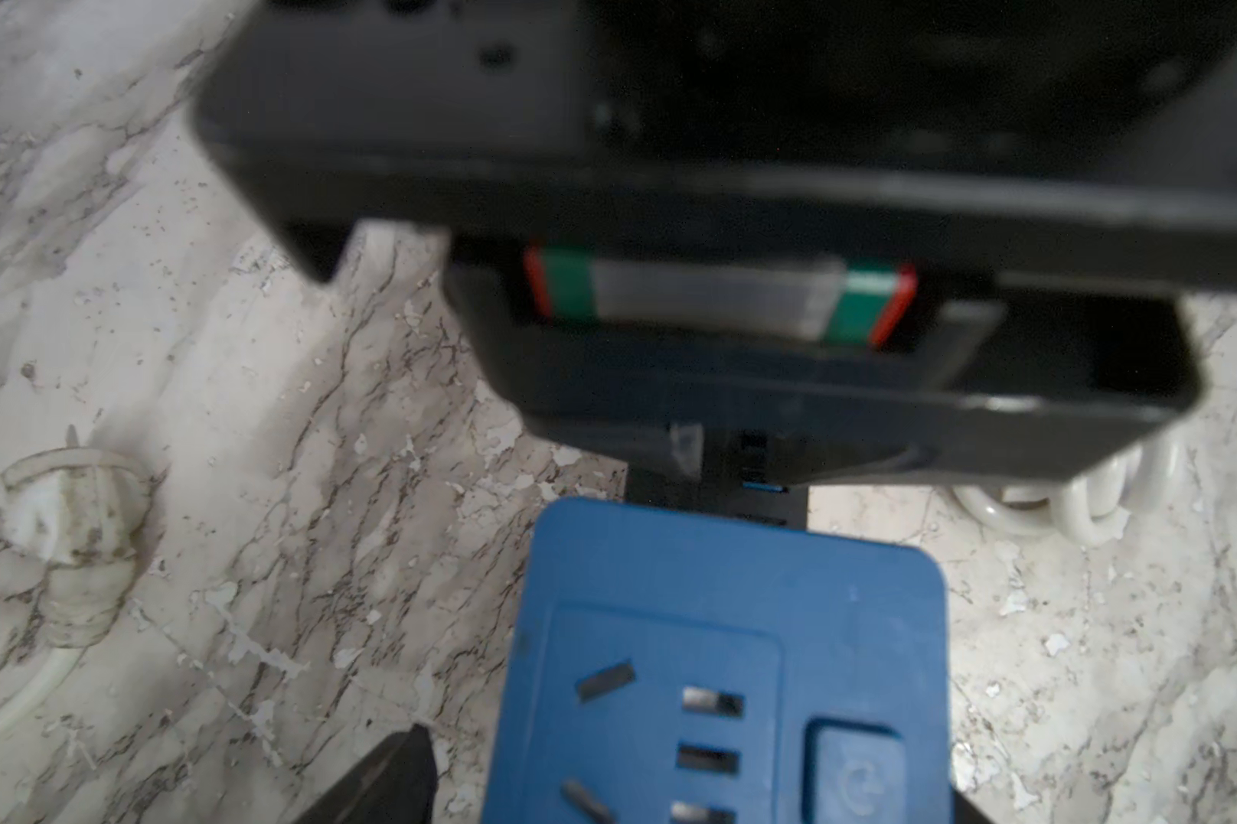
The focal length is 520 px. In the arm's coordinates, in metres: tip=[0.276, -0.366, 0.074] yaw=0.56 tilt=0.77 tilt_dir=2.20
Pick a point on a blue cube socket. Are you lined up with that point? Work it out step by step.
Blue cube socket: pixel (722, 763)
Going straight down, the gripper lands at: (640, 759)
Offset right in the image ≈ 0.013 m
Offset up in the image ≈ 0.006 m
Image right, in the arm's axes = (cos(yaw), sin(yaw)) = (cos(0.56), sin(0.56)) = (0.847, 0.531)
Image up, in the arm's axes = (-sin(yaw), cos(yaw)) = (-0.531, 0.847)
Move = offset right × image right + offset up × image up = 0.013 × (0.847, 0.531) + 0.006 × (-0.531, 0.847) = (0.008, 0.012) m
New position = tip + move = (0.276, -0.366) + (0.008, 0.012) = (0.284, -0.354) m
Length of the move = √(0.008² + 0.012²) = 0.014 m
Lined up (within 0.02 m)? 0.014 < 0.02, so yes
